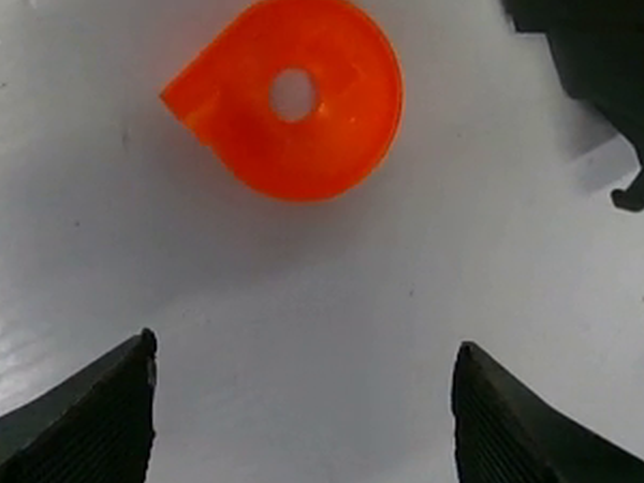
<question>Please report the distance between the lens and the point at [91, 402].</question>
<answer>112 mm.</answer>
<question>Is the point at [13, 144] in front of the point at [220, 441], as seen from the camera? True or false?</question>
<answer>True.</answer>
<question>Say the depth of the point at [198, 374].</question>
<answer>221 mm.</answer>
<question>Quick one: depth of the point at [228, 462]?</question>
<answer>230 mm.</answer>
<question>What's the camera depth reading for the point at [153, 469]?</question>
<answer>224 mm.</answer>
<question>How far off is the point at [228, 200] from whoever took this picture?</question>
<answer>212 mm.</answer>
